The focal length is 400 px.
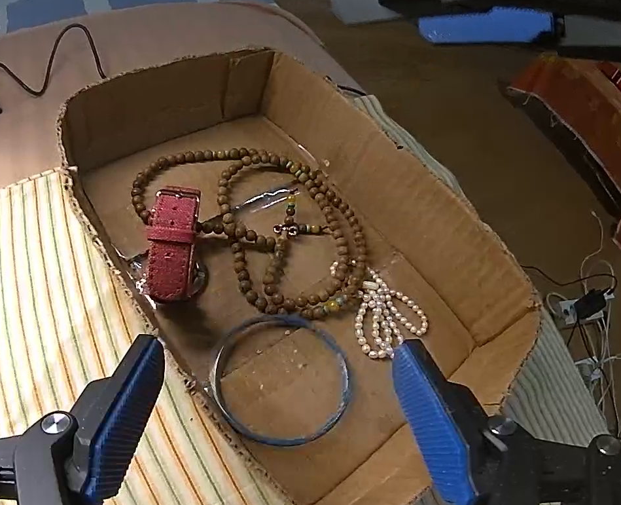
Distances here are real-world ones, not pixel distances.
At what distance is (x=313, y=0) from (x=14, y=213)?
5.077ft

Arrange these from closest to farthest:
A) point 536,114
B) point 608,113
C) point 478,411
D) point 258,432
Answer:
point 478,411 < point 258,432 < point 608,113 < point 536,114

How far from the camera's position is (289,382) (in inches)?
7.81

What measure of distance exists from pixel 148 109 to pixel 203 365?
0.543ft

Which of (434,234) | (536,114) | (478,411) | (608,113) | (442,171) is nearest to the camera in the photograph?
(478,411)

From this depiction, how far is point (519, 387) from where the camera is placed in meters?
0.25

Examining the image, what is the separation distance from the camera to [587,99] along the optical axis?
43.26 inches

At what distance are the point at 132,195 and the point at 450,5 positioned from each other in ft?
0.66

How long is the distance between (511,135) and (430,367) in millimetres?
1336

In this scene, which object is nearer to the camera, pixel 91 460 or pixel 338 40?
pixel 91 460

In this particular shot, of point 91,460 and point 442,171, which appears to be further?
point 442,171

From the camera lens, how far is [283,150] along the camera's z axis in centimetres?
29.1

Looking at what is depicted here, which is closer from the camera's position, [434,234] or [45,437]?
[45,437]

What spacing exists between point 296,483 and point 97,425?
0.13 meters

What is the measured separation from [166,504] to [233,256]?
0.14 m

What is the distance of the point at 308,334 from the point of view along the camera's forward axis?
216 mm

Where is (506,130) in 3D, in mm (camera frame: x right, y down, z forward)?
(669, -400, 1203)

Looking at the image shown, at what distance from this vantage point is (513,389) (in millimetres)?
244

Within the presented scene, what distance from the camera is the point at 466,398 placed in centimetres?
8.7

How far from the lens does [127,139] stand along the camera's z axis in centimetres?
24.1

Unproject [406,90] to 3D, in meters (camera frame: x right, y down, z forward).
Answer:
(0.300, -0.488, 1.135)

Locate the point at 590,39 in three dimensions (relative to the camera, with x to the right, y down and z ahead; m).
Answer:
(0.116, -0.084, 0.117)

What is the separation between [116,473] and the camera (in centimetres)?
7.0
